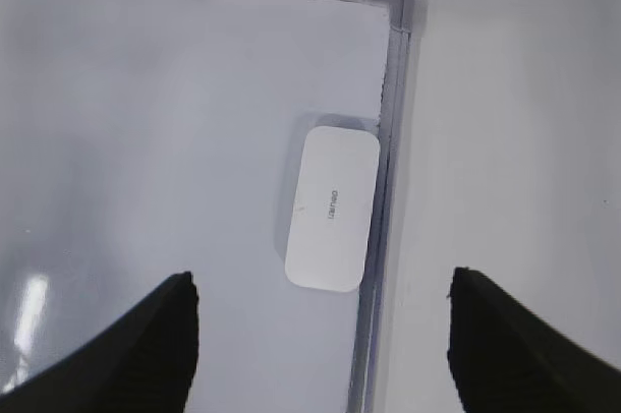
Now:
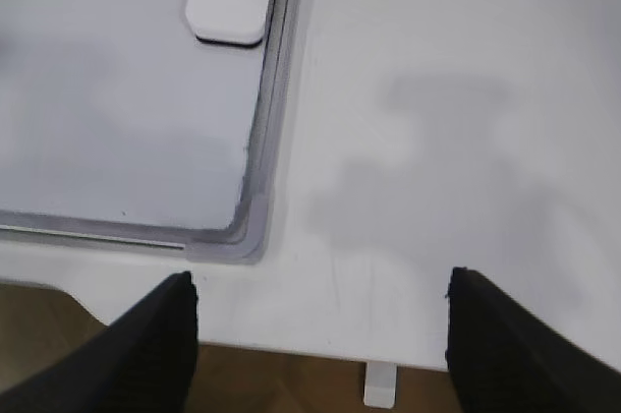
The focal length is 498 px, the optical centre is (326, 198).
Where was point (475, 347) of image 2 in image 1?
on the gripper
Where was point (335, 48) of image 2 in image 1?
[426, 283]
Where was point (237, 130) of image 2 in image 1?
[336, 389]
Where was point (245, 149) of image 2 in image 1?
out of view
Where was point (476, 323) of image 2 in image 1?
on the gripper
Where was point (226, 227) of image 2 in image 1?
out of view
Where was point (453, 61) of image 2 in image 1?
[545, 299]
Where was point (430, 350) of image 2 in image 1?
out of view
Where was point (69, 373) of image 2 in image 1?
on the gripper
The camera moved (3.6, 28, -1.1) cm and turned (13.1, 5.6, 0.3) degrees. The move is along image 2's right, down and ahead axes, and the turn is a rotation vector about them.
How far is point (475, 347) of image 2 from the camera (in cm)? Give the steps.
Match in image 1: it moves with the camera, so can't triangulate
Depth ≈ 10.3 cm
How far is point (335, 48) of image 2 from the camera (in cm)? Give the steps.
Match in image 1: (426, 283)
Lens distortion: small
Corrected for the turn = (426, 283) rotated by (-13.1, -5.6, -0.3) degrees = (382, 404)
Disparity in y = 404 − 48 = 356 px
Pixels from centre = 404 − 198 = 206 px
Depth = (focal length × move down − pixels from centre × move ahead) / disparity = (498 × 28 − 206 × (-1.1)) / 356 = (13944 − (-226.6)) / 356 = 14170.6 / 356 = 39.8 cm
